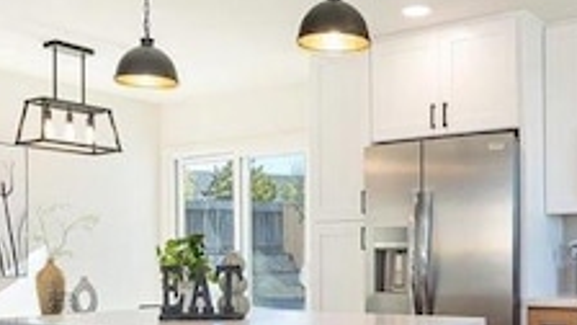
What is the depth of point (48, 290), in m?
3.486
